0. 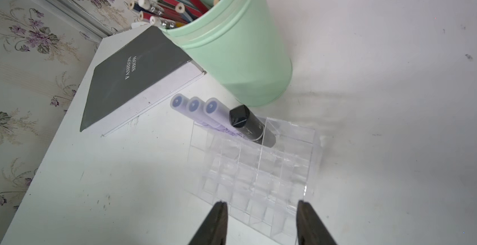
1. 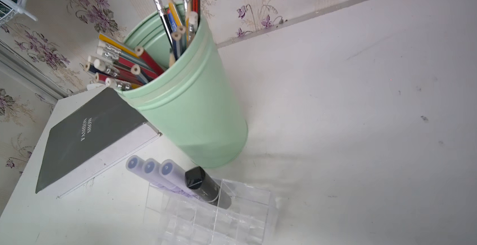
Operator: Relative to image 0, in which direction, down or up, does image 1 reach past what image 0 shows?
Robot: Up
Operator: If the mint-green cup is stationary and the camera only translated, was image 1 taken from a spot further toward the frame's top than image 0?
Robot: Yes
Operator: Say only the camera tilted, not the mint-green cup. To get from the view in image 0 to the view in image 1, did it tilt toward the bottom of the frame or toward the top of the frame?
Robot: Toward the top of the frame
